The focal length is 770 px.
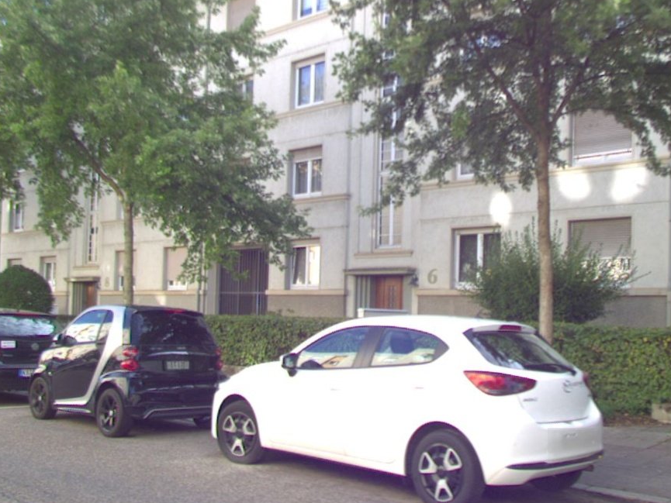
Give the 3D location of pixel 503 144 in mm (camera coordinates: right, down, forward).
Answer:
(2765, -1701, 12711)

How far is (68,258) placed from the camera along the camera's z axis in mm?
36476

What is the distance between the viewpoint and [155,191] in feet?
51.6

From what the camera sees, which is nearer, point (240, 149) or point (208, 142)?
point (208, 142)

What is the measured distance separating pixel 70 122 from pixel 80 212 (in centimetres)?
249

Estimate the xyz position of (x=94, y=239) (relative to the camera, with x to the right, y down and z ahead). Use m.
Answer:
(-11.02, -0.55, 35.81)

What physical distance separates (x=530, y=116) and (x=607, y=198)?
25.4 feet

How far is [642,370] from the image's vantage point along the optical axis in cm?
1040

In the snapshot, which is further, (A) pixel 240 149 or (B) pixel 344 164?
(B) pixel 344 164

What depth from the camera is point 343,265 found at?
80.4 feet

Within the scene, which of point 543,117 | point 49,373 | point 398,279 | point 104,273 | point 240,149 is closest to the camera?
point 49,373

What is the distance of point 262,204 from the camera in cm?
1872

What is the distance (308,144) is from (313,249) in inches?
135

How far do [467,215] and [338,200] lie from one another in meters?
4.94

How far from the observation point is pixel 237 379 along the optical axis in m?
7.57

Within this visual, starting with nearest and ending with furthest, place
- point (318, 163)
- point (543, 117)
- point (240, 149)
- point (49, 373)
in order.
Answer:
point (49, 373) → point (543, 117) → point (240, 149) → point (318, 163)

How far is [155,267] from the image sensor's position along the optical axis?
103ft

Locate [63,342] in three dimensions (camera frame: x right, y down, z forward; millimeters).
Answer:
(-3485, 1146, 9998)

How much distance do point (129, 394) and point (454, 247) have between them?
1439 cm

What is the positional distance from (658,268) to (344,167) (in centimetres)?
1052

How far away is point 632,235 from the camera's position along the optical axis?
60.2 feet

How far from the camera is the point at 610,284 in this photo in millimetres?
15844

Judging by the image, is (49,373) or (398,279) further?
(398,279)
